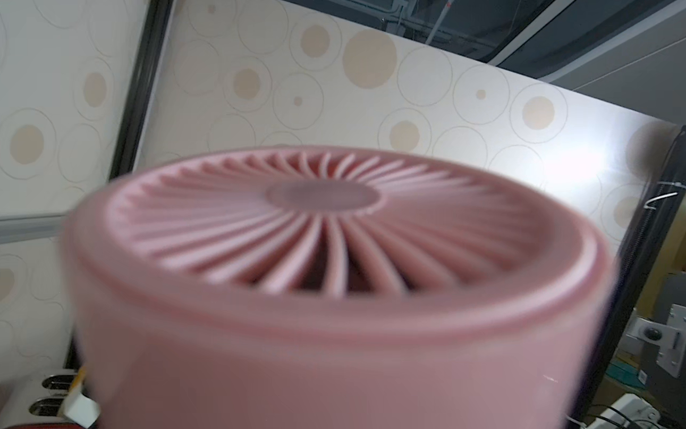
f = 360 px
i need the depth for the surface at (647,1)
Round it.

253 cm

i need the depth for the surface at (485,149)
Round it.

74 cm

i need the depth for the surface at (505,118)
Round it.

74 cm

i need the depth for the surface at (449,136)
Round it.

74 cm

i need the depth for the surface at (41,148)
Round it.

54 cm

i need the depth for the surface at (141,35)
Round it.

71 cm

